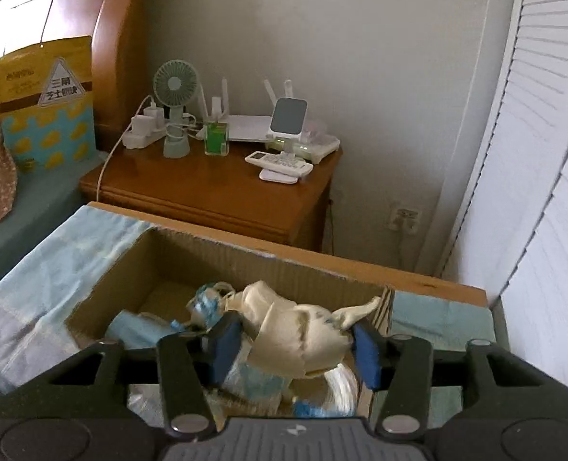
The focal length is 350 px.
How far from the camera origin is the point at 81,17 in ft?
2.371

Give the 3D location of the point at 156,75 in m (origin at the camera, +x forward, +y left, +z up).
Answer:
(0.677, 0.272, 0.331)

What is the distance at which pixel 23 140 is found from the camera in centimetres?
65.6

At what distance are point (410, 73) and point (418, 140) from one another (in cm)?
16.7

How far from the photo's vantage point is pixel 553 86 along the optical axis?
35.9 cm

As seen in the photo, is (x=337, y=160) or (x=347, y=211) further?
(x=347, y=211)

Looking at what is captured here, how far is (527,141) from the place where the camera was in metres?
0.455

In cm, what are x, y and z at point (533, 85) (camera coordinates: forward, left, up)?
(44.2, -40.3, 24.0)

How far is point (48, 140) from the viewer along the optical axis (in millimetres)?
696

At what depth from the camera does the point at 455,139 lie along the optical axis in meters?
0.770

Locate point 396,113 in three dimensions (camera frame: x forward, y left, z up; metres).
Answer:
(0.792, -0.267, 0.281)

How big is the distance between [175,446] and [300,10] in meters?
0.881

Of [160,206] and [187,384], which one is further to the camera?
[160,206]

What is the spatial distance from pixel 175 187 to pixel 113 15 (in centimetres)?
49.3

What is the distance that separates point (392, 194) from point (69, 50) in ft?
2.896

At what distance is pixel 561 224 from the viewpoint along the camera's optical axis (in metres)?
0.270

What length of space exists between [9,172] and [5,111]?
144 mm

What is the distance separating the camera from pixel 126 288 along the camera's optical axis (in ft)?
0.970

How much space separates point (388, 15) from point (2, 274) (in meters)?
0.974

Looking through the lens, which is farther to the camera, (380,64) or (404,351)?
(380,64)

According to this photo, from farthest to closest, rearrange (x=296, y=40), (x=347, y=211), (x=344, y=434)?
1. (x=347, y=211)
2. (x=296, y=40)
3. (x=344, y=434)

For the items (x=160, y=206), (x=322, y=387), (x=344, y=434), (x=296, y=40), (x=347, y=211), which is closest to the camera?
(x=344, y=434)

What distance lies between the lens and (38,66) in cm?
60.0
